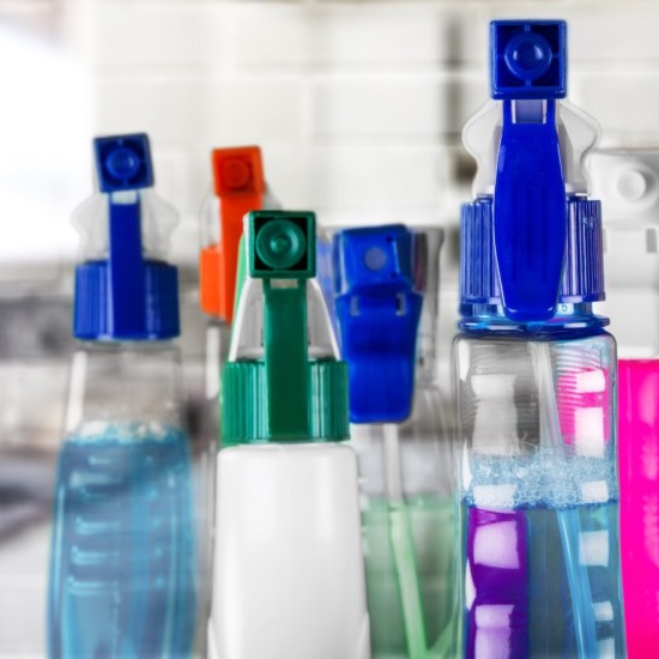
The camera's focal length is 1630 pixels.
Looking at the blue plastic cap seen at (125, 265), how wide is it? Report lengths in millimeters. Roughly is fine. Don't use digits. Thirty-eight millimetres.
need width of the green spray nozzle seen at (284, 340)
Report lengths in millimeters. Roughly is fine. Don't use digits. Forty millimetres.
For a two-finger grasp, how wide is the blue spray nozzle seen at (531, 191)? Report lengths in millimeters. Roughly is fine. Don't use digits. Forty-four millimetres.
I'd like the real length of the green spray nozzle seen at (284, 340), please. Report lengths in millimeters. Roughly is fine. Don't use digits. Seventy-eight millimetres.
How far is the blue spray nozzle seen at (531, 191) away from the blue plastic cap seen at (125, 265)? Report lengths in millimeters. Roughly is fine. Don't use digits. One hundred seventy-four millimetres.
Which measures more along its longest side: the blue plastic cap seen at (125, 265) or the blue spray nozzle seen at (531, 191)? The blue spray nozzle.
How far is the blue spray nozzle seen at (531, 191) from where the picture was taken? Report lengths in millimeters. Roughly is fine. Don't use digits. Five hundred forty-two millimetres.
